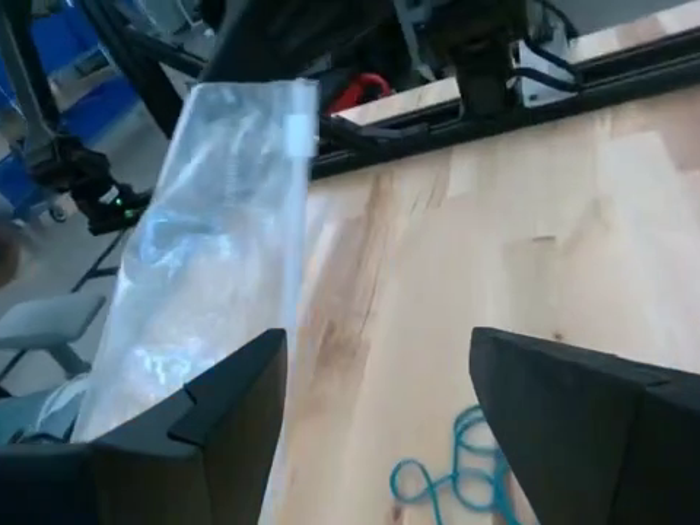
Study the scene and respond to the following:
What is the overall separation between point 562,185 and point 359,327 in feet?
0.676

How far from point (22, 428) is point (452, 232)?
1.793 ft

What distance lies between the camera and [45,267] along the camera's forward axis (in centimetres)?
283.6

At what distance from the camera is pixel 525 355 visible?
8.8 centimetres

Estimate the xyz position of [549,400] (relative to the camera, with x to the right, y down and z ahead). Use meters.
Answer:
(0.032, 0.022, 0.077)

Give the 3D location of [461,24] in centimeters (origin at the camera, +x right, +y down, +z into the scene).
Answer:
(9.9, -21.3, 42.3)

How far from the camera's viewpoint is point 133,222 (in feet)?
2.432

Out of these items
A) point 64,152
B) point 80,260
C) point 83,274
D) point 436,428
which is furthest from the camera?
point 80,260

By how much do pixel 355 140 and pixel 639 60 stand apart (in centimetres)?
29.0

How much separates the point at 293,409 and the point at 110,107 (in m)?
3.988

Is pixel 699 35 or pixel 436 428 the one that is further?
pixel 699 35

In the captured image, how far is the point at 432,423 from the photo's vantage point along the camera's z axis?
0.286m

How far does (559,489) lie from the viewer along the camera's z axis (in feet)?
0.243

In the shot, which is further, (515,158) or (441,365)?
(515,158)

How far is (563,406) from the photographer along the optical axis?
7.4 centimetres

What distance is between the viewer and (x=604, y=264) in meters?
0.322

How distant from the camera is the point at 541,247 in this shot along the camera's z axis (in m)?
0.356

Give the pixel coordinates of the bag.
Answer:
(216, 248)
